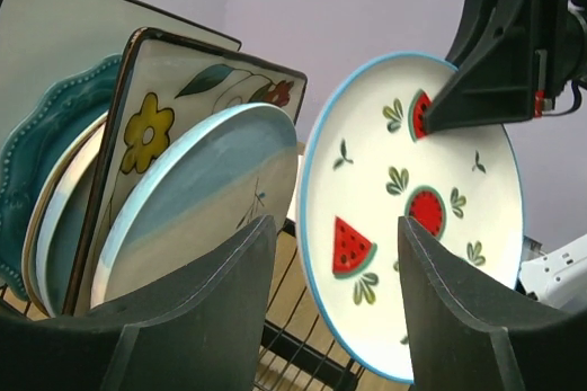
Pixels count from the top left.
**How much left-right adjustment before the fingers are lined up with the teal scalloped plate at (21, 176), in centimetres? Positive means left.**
19.1

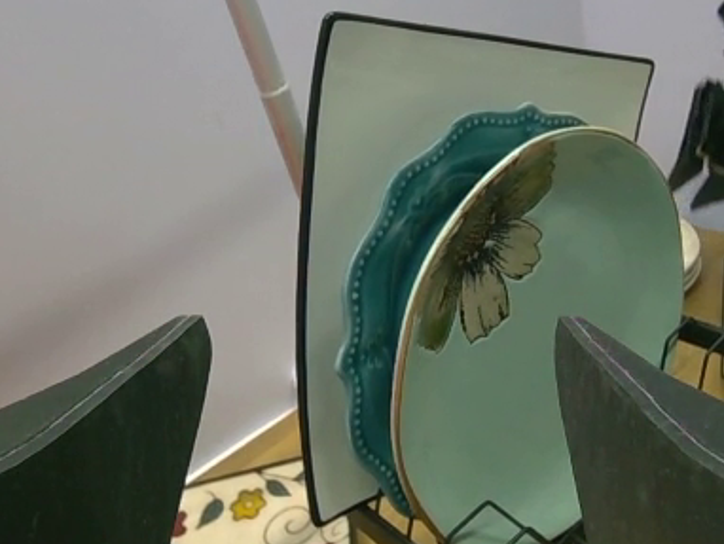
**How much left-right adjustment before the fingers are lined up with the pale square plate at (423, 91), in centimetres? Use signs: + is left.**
-1.2

